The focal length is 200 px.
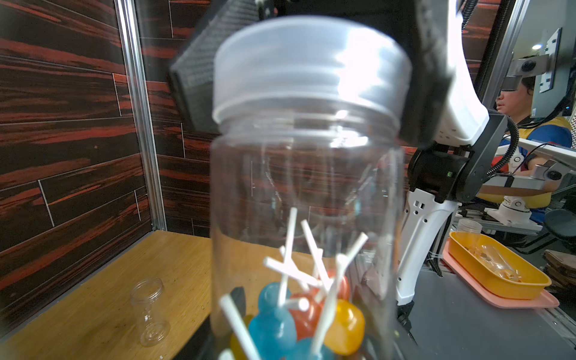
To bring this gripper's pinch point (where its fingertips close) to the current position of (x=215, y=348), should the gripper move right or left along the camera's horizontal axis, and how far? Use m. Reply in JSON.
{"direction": "left", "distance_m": 0.026}

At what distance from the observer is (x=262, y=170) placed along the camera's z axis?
0.064 metres

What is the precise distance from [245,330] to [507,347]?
0.700m

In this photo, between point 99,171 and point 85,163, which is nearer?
point 85,163

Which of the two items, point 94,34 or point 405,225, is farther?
point 94,34

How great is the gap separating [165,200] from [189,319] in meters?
0.463

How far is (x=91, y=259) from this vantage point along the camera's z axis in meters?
0.559

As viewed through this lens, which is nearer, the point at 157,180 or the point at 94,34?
the point at 94,34

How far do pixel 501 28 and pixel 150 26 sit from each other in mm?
959

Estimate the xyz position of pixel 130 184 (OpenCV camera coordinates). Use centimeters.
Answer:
(-54.4, 0.6, 66.5)

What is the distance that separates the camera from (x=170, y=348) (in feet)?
1.329

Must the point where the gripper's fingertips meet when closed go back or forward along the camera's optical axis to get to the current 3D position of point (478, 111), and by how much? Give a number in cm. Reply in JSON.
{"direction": "forward", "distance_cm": 18.1}

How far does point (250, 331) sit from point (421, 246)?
0.363 metres

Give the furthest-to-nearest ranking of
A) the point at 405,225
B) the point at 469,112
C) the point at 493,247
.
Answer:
the point at 493,247 > the point at 405,225 > the point at 469,112

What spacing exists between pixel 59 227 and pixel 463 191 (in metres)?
0.841

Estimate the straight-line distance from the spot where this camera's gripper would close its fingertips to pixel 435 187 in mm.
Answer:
335

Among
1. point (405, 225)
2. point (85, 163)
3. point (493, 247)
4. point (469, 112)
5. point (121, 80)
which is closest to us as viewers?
point (469, 112)

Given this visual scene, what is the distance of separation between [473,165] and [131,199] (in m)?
0.896

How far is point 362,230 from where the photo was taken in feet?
0.224

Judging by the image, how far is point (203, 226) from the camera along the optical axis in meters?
0.780

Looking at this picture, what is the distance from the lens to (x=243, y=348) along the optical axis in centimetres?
6.1

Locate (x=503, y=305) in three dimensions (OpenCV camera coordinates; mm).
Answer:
(561, 309, 540)

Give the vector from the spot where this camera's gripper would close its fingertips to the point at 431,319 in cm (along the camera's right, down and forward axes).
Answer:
(33.8, 26.9, 40.6)

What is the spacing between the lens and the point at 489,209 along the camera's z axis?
0.965 metres

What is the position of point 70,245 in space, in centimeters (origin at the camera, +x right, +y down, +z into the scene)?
(-56.7, 14.7, 50.6)

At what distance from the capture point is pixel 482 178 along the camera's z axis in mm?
308

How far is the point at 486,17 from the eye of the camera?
1.678 feet
